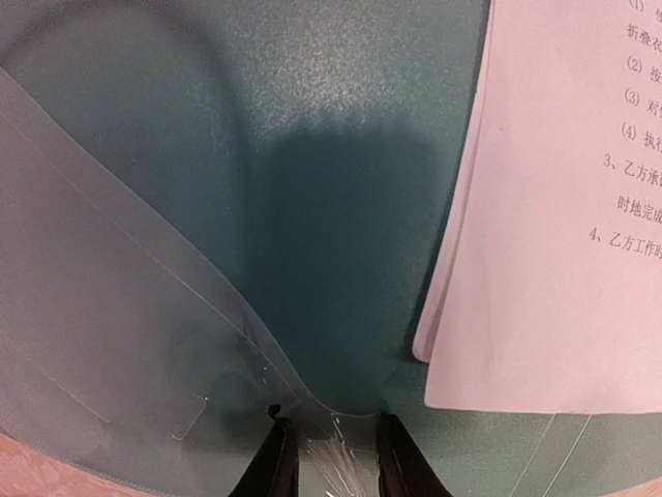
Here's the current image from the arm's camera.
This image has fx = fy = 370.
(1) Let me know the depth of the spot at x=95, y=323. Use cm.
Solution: 8.6 cm.
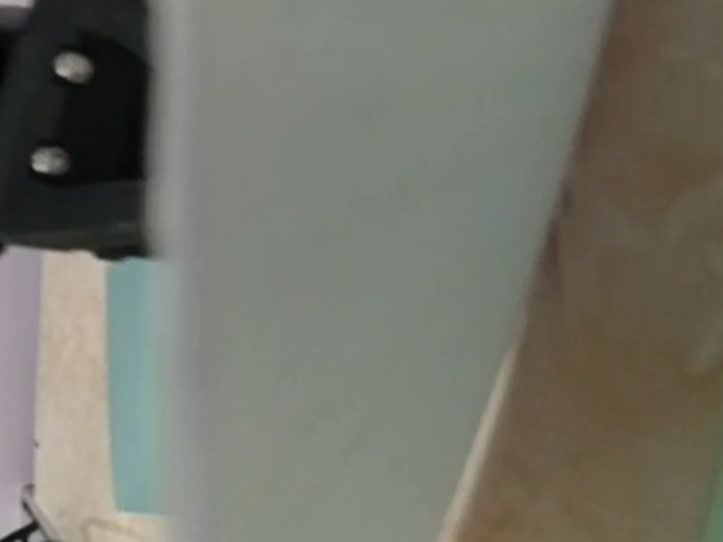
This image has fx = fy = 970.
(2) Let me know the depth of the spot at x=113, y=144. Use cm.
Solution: 20.0 cm.
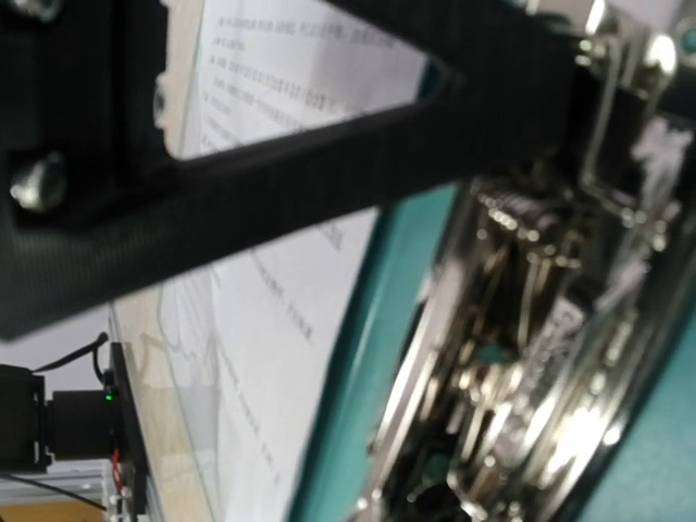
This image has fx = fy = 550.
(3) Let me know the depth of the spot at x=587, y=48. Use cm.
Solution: 6.5 cm.
